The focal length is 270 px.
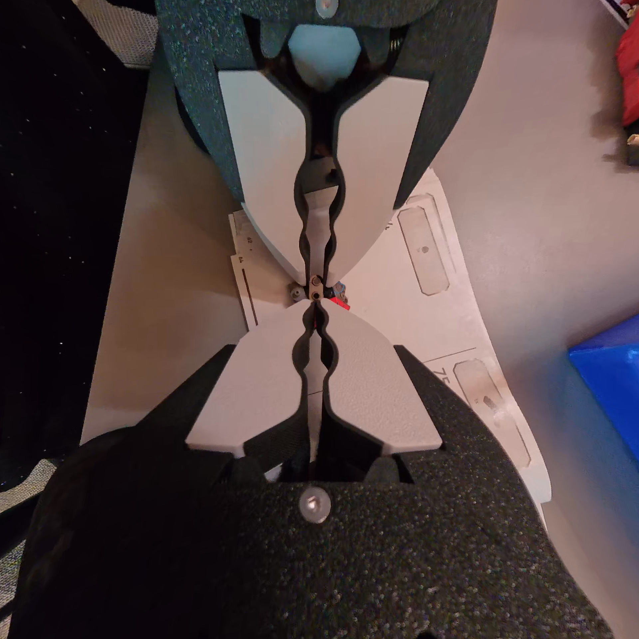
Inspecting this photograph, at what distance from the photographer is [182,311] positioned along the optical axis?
6.50 inches

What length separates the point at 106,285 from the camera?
174 mm

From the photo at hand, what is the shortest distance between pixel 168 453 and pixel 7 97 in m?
0.199

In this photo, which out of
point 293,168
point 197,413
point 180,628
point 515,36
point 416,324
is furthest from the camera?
point 515,36

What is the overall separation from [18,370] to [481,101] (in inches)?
13.04

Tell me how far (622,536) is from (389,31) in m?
0.246

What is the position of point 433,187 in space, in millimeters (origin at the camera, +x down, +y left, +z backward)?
(-83, -72, -169)

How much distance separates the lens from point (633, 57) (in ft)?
0.529

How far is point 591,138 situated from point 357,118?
0.184 metres

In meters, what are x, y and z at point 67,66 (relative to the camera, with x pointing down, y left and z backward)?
(-0.150, 0.149, -0.159)

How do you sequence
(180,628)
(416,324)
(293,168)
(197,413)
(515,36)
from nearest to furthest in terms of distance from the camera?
(180,628), (197,413), (293,168), (416,324), (515,36)

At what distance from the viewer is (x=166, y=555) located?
1.72 inches

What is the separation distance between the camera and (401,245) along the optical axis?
16.5cm

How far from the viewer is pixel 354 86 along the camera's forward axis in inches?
3.54

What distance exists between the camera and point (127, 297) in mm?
168

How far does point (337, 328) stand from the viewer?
10.3 cm

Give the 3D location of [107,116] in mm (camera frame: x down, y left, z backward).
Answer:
(-134, 139, -176)

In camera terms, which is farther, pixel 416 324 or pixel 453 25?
pixel 416 324

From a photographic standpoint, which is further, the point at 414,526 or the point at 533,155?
the point at 533,155

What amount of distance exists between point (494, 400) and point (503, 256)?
0.278 feet

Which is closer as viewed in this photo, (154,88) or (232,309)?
(232,309)

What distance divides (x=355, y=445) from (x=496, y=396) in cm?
11.7

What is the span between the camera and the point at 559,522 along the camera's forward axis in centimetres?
14.0
